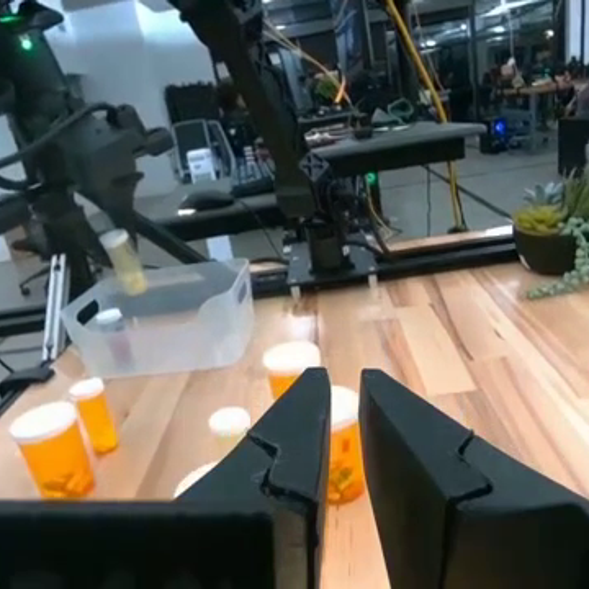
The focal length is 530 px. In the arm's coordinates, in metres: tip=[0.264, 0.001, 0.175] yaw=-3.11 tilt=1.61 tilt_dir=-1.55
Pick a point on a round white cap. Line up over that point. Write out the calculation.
Round white cap: pixel (344, 398)
Spot straight below the gripper: below the picture
Offset right in the picture ≈ 0.001 m
Offset up in the picture ≈ 0.215 m
Picture right, in the arm's axes = (cos(yaw), sin(yaw)) = (cos(-3.11), sin(-3.11)) = (-1.000, -0.032)
Picture up, in the arm's axes = (-sin(yaw), cos(yaw)) = (0.032, -1.000)
Move = offset right · picture right + offset up · picture up = 0.001 · (-1.000, -0.032) + 0.215 · (0.032, -1.000) = (0.006, -0.215) m
Goal = tip + move = (0.264, 0.001) + (0.006, -0.215) = (0.270, -0.214) m
Length of the move = √(0.006² + (-0.215)²) = 0.215 m
Lined up already (within 0.02 m)? 0.215 ≥ 0.02, so no
